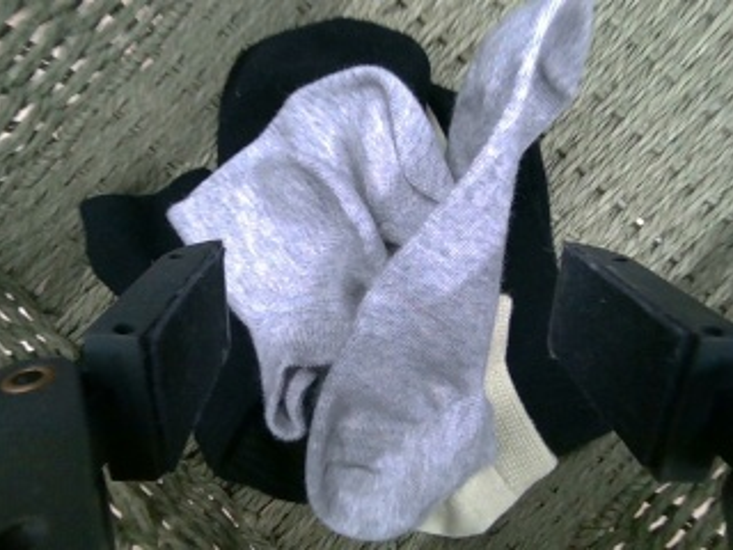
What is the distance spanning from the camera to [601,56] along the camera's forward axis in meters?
0.191

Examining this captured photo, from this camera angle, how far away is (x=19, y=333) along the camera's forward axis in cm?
16.8

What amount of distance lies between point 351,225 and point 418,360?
0.133 ft

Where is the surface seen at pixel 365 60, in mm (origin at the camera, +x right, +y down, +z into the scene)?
(0, -70, 162)

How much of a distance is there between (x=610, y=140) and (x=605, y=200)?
0.023 m

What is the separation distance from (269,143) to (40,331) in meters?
0.111

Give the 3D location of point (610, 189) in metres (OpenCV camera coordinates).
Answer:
(0.093, -0.033, 0.192)

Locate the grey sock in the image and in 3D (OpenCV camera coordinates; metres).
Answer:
[376, 299], at (0.003, 0.006, 0.127)

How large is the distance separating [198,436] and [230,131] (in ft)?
0.345

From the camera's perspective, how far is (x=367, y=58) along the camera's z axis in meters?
0.162

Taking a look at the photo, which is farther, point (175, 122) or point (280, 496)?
point (175, 122)

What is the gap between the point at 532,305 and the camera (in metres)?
0.166

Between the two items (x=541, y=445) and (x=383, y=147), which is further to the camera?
(x=541, y=445)

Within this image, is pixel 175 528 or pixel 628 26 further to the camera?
pixel 628 26

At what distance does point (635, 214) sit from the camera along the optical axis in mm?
192

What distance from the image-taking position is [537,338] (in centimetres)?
16.6

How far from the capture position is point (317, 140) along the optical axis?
0.145 m

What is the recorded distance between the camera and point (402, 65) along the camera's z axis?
15.9 cm
